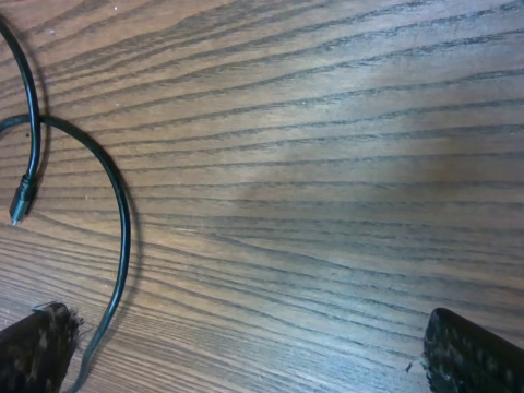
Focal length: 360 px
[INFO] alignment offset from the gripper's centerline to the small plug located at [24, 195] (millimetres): left 146 and down 21
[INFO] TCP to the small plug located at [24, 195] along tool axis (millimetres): 128
